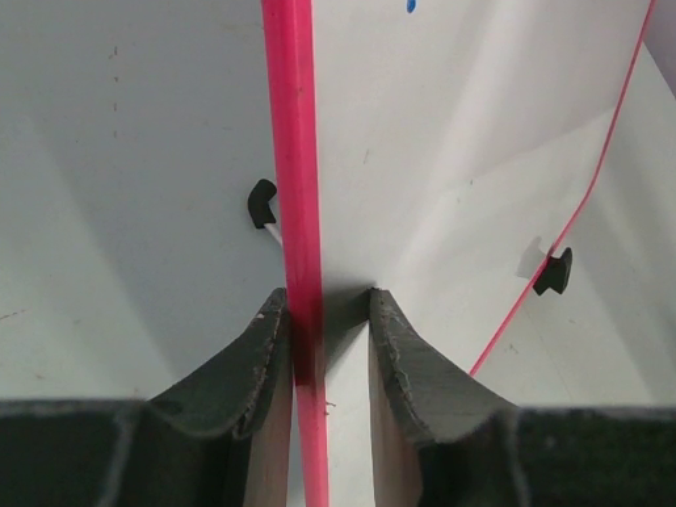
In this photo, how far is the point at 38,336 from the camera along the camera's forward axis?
0.230 meters

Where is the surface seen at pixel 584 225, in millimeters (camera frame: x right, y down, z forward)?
(201, -23, 458)

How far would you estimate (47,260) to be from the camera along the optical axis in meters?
0.241

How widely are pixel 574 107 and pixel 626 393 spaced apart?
24.1cm

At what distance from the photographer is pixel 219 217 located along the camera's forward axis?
0.954ft

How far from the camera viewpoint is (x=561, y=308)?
40.4 centimetres

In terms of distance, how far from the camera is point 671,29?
2.175 ft

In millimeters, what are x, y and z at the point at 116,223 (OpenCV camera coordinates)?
(-103, -14, 262)

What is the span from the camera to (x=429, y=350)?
0.103 metres

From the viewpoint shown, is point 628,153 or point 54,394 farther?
point 628,153

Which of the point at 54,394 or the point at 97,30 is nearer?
the point at 54,394

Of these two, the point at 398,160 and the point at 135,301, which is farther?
the point at 135,301

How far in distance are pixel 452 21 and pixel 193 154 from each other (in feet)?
0.629

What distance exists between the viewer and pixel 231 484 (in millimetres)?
52

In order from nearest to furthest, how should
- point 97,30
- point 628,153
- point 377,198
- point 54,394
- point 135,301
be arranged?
point 377,198, point 54,394, point 135,301, point 97,30, point 628,153

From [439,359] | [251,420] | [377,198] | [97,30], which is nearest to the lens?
[251,420]

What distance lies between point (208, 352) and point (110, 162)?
102 mm

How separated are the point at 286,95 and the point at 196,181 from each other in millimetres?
203

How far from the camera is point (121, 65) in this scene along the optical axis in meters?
0.291

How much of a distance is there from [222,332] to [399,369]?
0.193 m

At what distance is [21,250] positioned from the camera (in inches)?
9.31

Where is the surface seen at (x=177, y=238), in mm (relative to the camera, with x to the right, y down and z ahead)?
(-78, -7, 275)
